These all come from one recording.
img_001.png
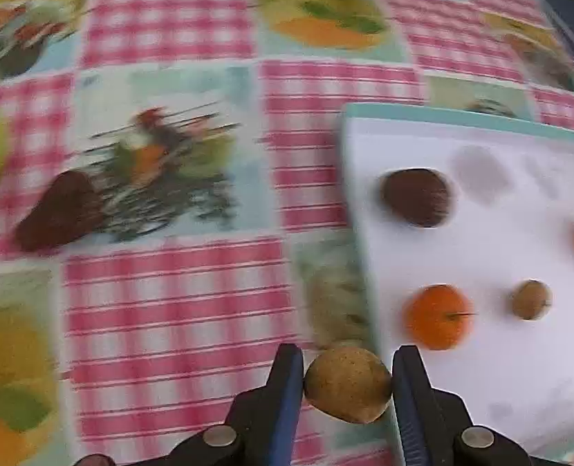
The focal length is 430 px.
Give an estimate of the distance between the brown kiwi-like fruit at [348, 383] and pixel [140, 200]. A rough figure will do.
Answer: 16 centimeters.
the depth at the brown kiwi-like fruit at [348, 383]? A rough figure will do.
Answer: 11 centimeters.
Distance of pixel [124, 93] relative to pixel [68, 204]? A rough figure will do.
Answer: 9 centimeters.
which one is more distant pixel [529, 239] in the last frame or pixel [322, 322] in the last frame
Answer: Pixel [529, 239] in the last frame.
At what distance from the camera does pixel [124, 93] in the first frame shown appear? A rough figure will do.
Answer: 25 centimeters.
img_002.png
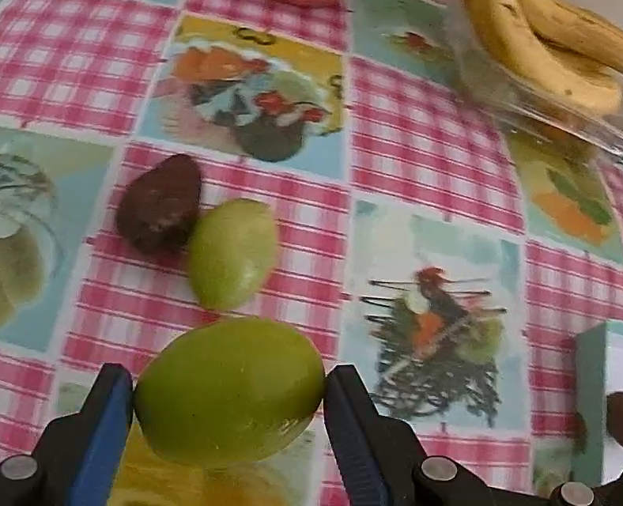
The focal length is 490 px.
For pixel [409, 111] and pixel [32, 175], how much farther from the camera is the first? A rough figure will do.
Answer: 10 centimeters.
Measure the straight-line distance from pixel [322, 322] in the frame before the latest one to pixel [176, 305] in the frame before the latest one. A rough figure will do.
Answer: 8 centimeters.
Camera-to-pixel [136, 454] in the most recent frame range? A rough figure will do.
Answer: 18 centimeters.
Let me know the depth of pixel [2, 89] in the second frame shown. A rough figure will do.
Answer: 23 centimeters.
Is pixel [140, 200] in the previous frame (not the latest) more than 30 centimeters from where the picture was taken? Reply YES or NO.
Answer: NO.
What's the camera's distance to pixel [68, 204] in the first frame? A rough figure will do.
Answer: 19 centimeters.
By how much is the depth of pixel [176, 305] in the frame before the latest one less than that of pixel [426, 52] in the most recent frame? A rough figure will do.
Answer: 16 centimeters.
